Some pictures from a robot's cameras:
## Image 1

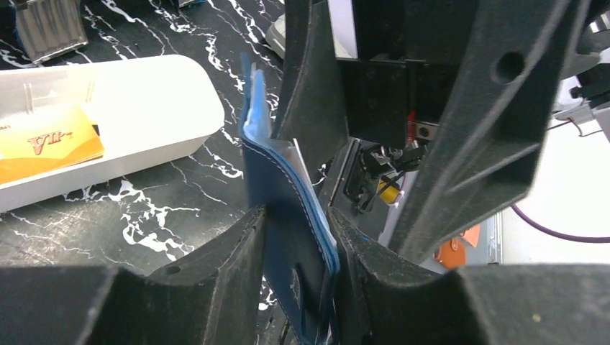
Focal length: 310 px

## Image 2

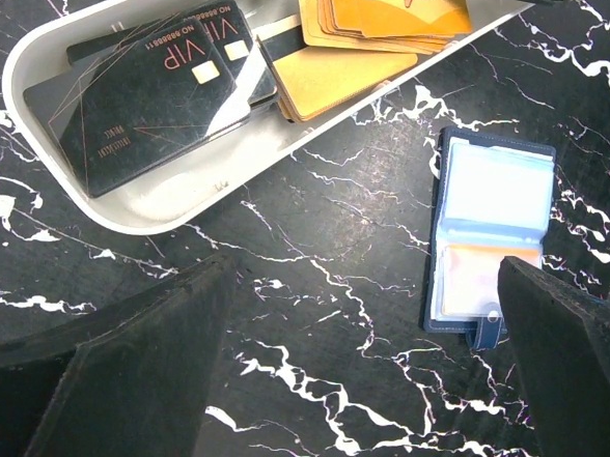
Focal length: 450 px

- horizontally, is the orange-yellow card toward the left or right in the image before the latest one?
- left
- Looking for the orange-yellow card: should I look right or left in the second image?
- right
